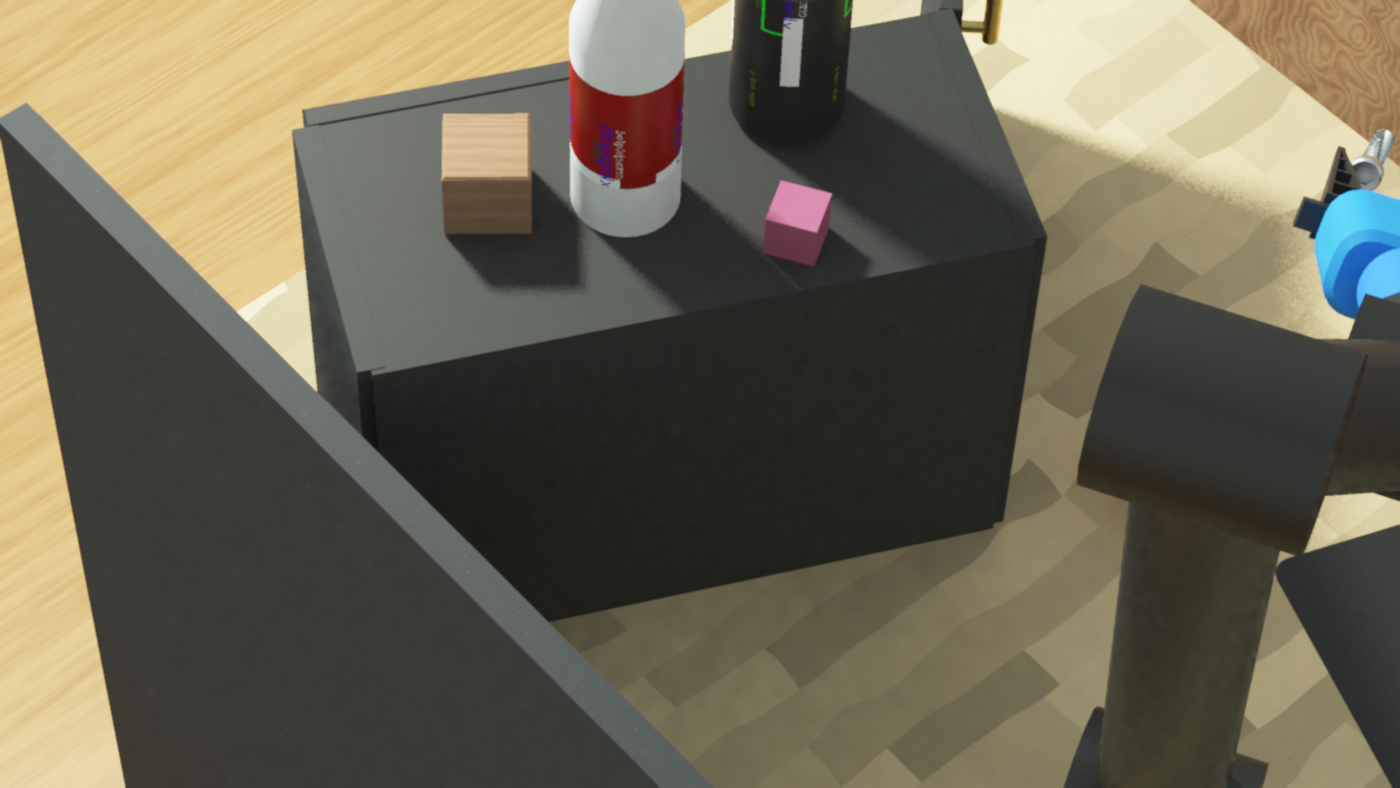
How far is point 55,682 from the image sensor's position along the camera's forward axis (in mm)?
2908

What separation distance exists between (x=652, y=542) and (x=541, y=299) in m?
0.22

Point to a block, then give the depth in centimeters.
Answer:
(797, 223), 198.4 centimeters

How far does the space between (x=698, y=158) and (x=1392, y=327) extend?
51.3cm

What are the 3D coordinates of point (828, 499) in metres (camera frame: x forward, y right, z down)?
(2.159, 0.075, 0.061)

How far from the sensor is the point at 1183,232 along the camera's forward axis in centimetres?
237.4

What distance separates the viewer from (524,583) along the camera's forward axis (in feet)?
7.04

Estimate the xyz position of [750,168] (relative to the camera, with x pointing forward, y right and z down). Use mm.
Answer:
(2044, 28, -124)

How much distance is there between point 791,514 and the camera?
2.16 m

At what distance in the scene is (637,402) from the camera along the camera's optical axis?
2034 mm

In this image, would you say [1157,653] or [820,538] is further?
[820,538]

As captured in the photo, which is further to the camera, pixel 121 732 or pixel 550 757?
pixel 121 732

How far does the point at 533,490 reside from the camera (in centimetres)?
207.4

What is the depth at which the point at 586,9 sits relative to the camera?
1899 mm

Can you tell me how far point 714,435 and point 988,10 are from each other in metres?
0.41

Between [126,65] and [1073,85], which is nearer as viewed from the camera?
[1073,85]

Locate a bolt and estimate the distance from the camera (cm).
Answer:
[1373,160], 193.8 cm

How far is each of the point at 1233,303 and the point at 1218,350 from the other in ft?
2.92

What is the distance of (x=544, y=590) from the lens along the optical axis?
7.072ft
